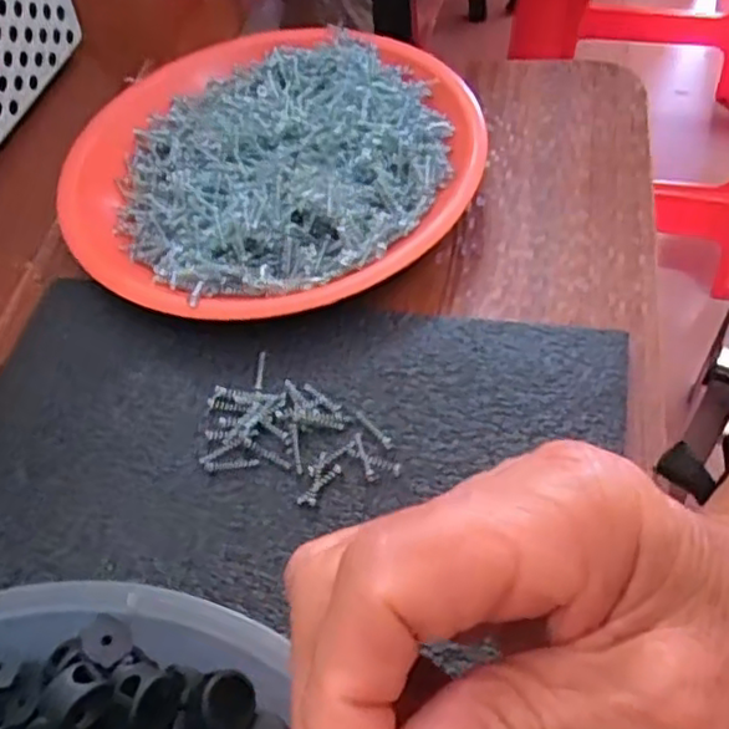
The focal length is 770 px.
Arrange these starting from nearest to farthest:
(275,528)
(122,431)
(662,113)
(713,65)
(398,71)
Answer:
(275,528) < (122,431) < (398,71) < (713,65) < (662,113)

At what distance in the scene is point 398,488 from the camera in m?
0.269

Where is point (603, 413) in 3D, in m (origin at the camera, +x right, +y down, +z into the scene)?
(0.086, 0.018, 0.276)

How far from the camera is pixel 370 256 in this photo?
1.053 feet

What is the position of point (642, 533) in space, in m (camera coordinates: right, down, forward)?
(0.050, 0.030, 0.138)

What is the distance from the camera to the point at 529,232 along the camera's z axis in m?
0.348

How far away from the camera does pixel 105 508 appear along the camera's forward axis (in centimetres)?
28.0

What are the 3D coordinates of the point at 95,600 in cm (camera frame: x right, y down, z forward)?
(-7.8, 6.9, 22.3)

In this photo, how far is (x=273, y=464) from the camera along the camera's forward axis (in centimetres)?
28.1

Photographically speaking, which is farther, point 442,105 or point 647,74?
point 647,74

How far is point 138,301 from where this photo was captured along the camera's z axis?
31.3 cm

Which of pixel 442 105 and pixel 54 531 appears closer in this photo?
pixel 54 531

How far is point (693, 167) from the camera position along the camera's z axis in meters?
1.135

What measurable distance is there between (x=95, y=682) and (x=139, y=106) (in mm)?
299

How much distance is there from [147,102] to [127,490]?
22.0 cm

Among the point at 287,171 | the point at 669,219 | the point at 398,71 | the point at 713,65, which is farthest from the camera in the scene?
the point at 713,65

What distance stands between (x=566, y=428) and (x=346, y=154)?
0.163 meters

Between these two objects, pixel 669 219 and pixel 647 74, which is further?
pixel 647 74

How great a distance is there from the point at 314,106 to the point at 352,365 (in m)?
0.139

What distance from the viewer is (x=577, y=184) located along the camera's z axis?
14.17 inches

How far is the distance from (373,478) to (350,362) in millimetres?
55

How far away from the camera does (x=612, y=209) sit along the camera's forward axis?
349 mm

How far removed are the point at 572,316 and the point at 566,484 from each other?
0.204m
